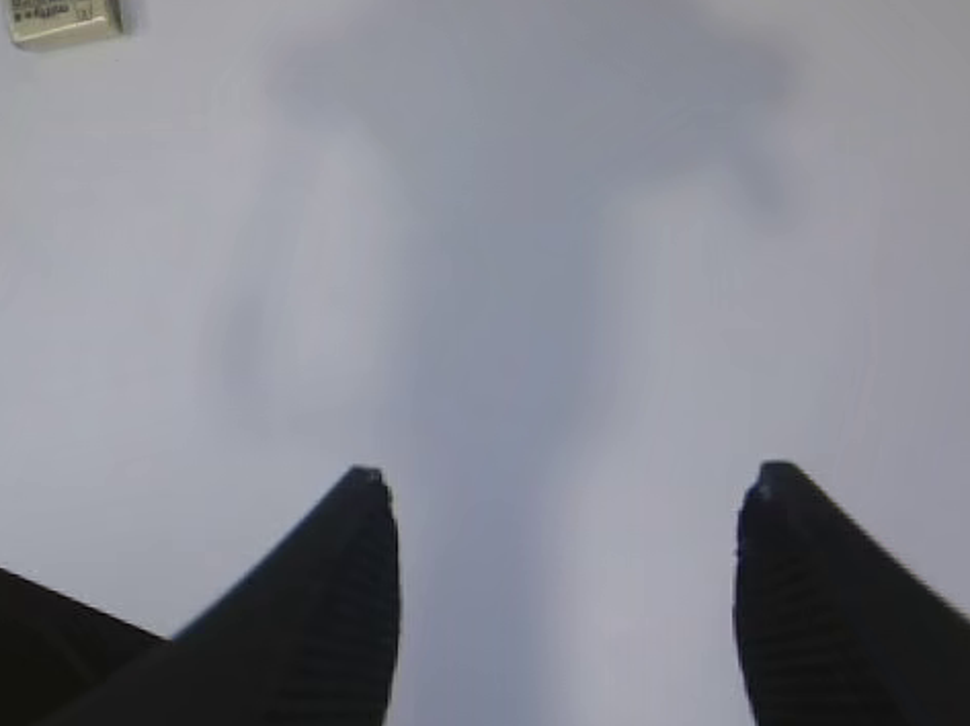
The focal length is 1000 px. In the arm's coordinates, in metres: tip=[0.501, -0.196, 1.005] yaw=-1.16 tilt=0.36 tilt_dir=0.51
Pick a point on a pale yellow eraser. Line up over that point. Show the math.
Pale yellow eraser: at (62, 5)
Going straight down, the gripper lands at: (570, 317)
Error right in the image ≈ -0.163 m
Error up in the image ≈ 0.102 m
Image right, in the arm's axes = (cos(yaw), sin(yaw)) = (cos(-1.16), sin(-1.16)) = (0.399, -0.917)
Image up, in the arm's axes = (-sin(yaw), cos(yaw)) = (0.917, 0.399)
Move = error right × image right + error up × image up = -0.163 × (0.399, -0.917) + 0.102 × (0.917, 0.399) = (0.028, 0.190) m
New position = tip + move = (0.501, -0.196) + (0.028, 0.190) = (0.529, -0.006) m
Length of the move = √(0.028² + 0.190²) = 0.192 m
Lined up already (within 0.02 m)? 0.192 ≥ 0.02, so no
